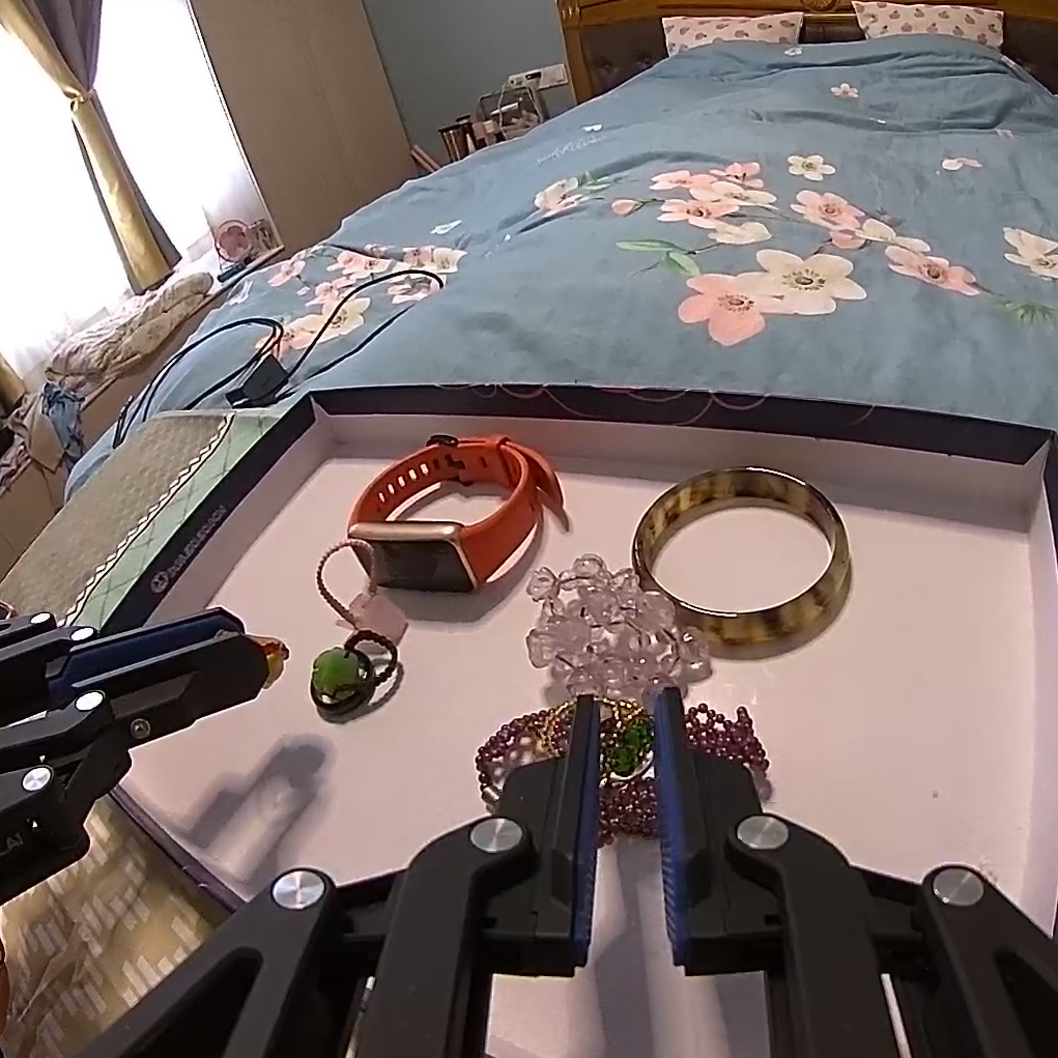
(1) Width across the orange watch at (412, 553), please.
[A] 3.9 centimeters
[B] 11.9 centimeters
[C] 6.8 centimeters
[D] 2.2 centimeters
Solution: [C]
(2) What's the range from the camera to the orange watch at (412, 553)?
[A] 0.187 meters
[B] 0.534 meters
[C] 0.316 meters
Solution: [A]
